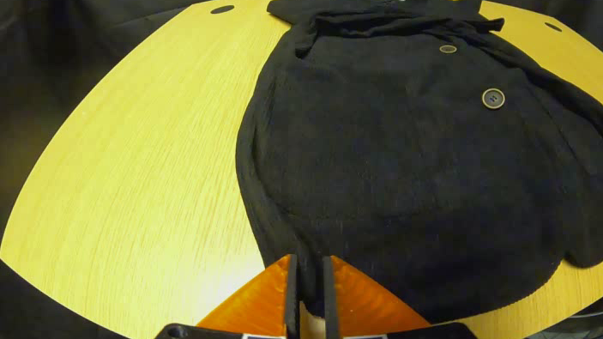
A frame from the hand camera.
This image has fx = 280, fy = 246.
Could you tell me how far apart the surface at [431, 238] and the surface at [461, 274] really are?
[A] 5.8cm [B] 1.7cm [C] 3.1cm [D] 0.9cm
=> C
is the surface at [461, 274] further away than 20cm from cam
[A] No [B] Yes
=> A
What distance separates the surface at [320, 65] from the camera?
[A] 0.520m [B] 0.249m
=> B
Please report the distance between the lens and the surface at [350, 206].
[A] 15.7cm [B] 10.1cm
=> A
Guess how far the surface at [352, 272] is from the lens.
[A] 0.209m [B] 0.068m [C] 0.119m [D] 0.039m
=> C
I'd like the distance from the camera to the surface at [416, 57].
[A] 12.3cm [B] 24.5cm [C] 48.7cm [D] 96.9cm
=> B
